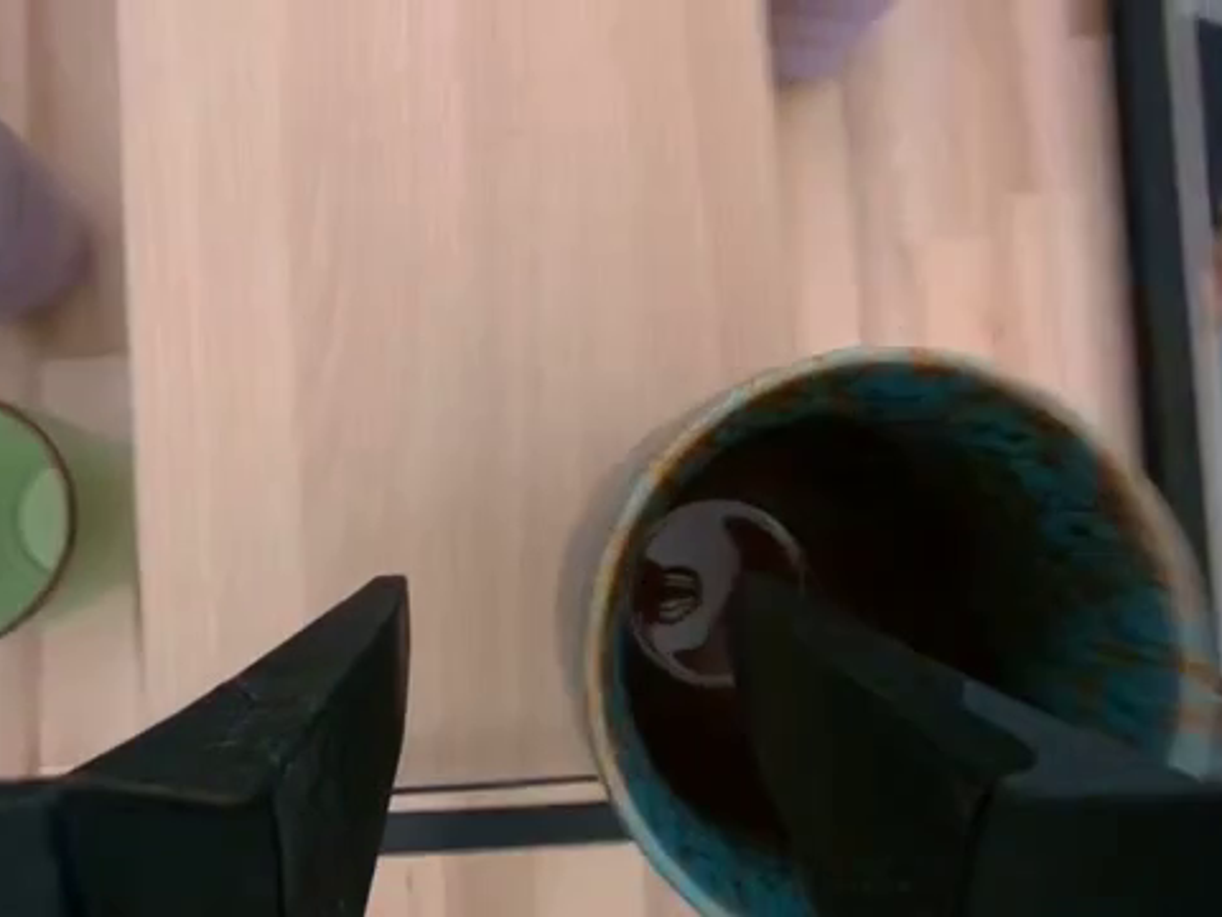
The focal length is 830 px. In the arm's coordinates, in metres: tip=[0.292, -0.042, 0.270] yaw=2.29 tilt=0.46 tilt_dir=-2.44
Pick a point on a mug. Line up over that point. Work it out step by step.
Mug: pixel (889, 599)
Spot straight below the gripper: (568, 599)
Offset right in the image ~ 0.082 m
Offset up in the image ~ -0.004 m
Image right, in the arm's axes = (cos(yaw), sin(yaw)) = (cos(2.29), sin(2.29)) = (-0.659, 0.752)
Image up, in the arm's axes = (-sin(yaw), cos(yaw)) = (-0.752, -0.659)
Move = offset right * image right + offset up * image up = 0.082 * (-0.659, 0.752) + (-0.004) * (-0.752, -0.659) = (-0.051, 0.064) m
New position = tip + move = (0.292, -0.042) + (-0.051, 0.064) = (0.241, 0.022) m
Distance to move = sqrt((-0.051)**2 + 0.064**2) = 0.082 m
Lined up to begin with (within 0.02 m)? 0.082 >= 0.02, so no
